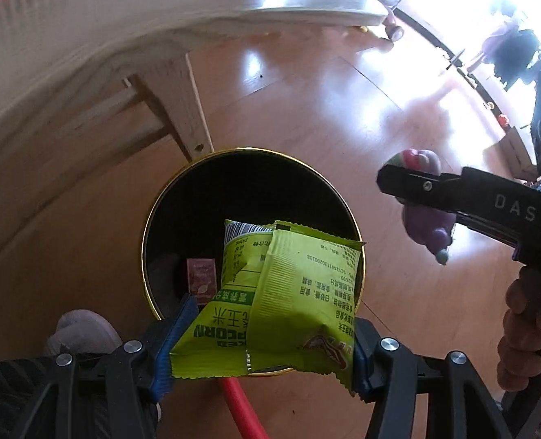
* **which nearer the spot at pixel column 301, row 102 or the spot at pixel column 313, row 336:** The spot at pixel column 313, row 336.
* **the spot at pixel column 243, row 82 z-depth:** 69.3 cm.
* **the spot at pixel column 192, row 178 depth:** 27.7 cm.
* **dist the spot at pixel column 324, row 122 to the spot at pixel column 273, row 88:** 19.2 cm.
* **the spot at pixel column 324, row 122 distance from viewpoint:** 72.5 cm.
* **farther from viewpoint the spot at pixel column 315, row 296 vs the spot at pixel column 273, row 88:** The spot at pixel column 273, row 88.
